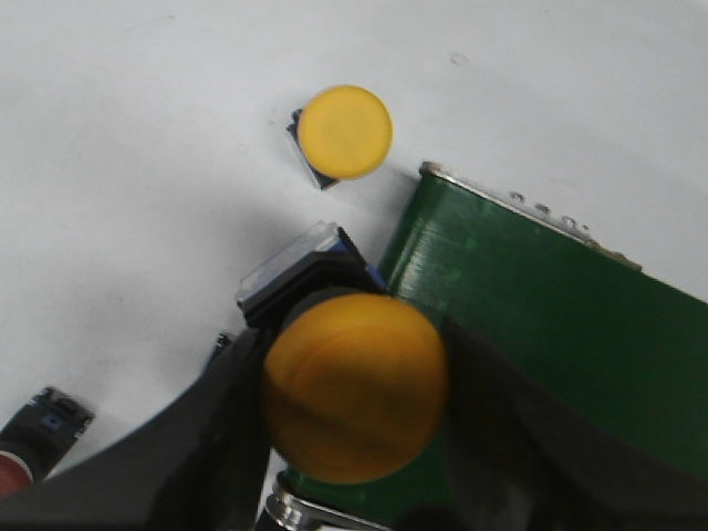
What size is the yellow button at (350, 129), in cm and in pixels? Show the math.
Physical span ≈ 3.8 cm
Edge pixels: (302, 149), (388, 114)
Apparent span = √((388 − 302)² + (149 − 114)²) = 93 px
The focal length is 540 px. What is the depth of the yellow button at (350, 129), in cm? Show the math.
Depth = focal length × physical span / apparent span = 540 × 3.8 / 93 = 22.1 cm
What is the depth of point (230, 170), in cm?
28.5
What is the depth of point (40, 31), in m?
0.265
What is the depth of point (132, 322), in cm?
28.2
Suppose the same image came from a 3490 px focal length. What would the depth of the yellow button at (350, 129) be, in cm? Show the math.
Depth = focal length × physical span / apparent span = 3490 × 3.8 / 93 = 142.6 cm
